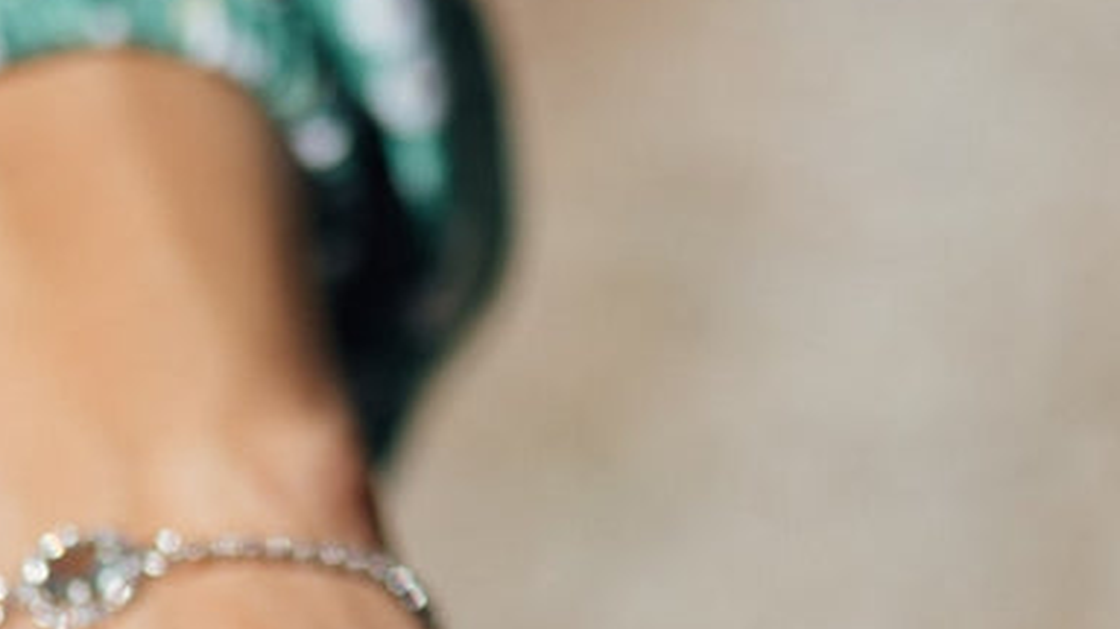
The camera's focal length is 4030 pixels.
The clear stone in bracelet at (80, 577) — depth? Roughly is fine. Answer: 46 cm.
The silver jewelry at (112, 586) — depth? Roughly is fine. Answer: 46 cm.
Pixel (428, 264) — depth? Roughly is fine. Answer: 55 cm.
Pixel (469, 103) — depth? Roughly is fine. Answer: 54 cm.
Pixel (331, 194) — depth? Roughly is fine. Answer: 53 cm.
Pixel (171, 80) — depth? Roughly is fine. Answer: 50 cm.
